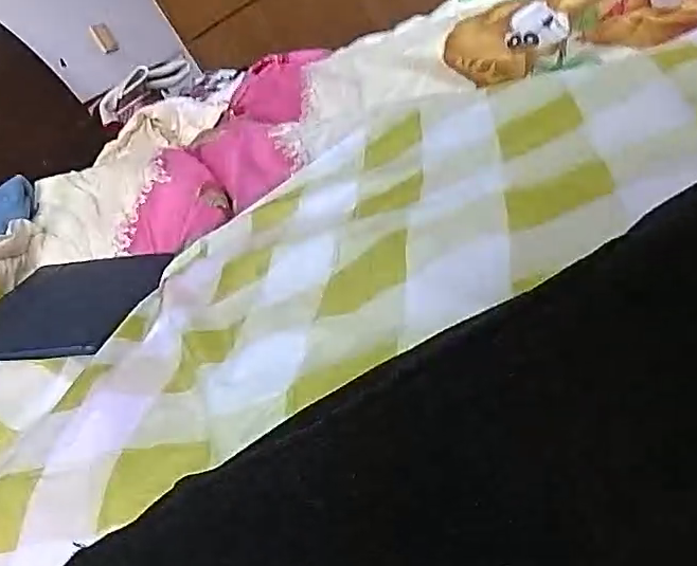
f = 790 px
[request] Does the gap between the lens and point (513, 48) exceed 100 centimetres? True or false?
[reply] False.
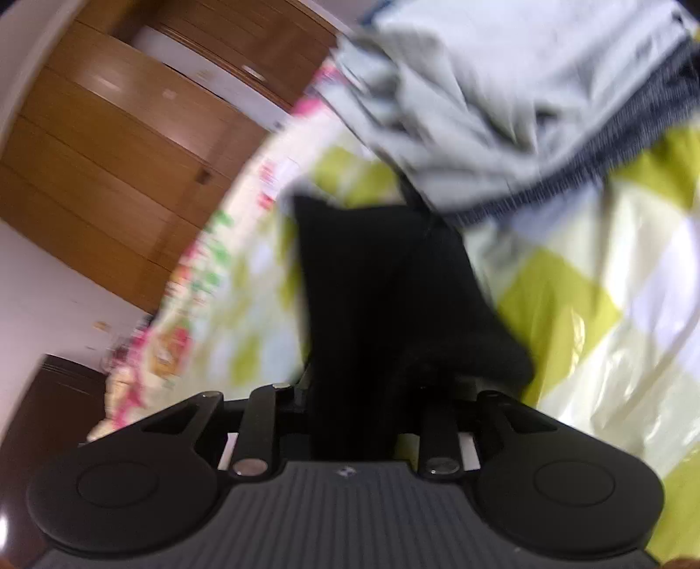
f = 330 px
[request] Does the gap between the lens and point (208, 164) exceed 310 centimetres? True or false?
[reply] False.
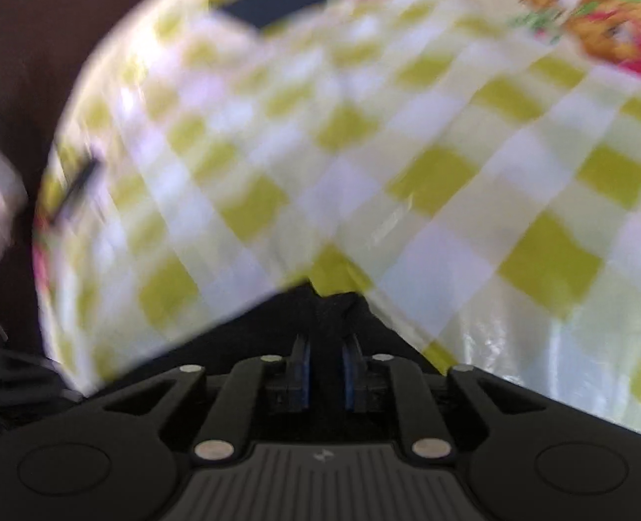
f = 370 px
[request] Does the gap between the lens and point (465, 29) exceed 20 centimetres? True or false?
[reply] True.
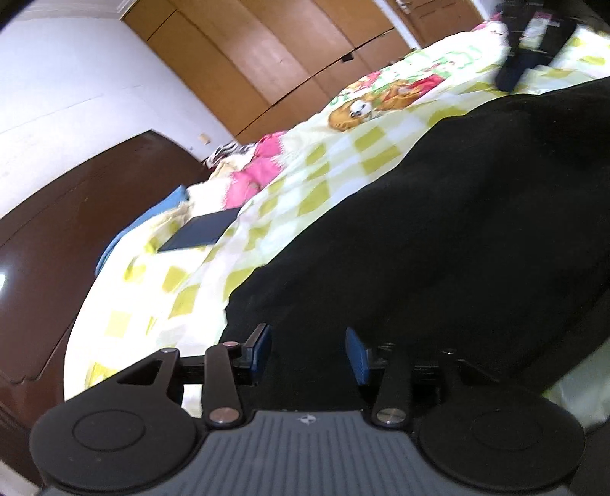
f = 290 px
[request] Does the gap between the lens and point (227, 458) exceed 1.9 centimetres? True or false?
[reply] True.
